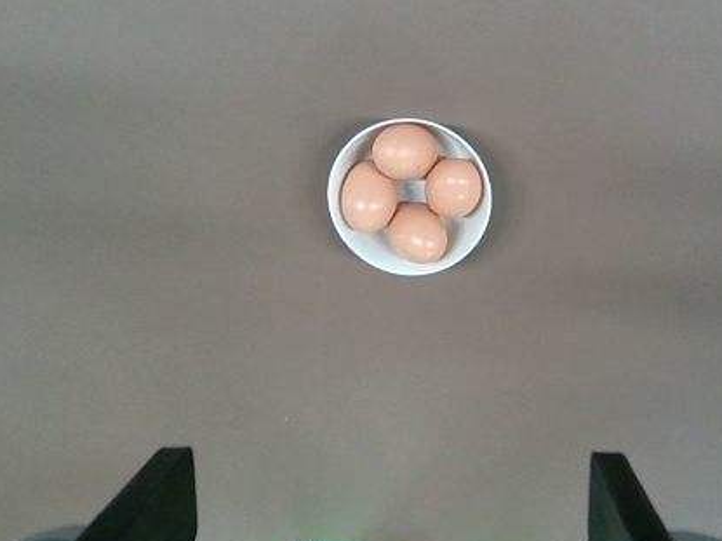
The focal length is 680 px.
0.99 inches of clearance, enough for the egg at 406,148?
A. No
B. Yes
A. No
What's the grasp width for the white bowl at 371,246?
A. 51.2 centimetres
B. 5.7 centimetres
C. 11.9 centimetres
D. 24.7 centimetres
C. 11.9 centimetres
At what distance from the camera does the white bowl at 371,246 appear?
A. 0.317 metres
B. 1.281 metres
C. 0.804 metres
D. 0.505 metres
D. 0.505 metres
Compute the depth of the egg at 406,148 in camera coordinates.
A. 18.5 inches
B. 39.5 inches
A. 18.5 inches
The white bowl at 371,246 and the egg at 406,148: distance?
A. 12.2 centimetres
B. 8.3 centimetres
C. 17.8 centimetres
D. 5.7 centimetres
B. 8.3 centimetres
